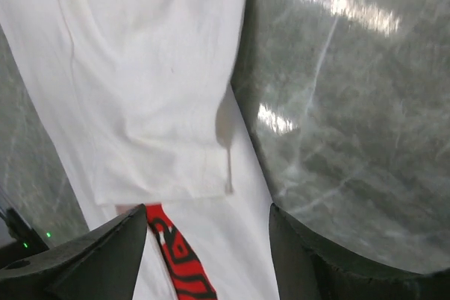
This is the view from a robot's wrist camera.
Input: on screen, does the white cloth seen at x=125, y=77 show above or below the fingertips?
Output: Above.
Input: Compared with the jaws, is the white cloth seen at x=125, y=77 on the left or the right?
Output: Left.
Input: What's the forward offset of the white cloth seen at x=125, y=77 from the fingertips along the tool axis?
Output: 130 mm.
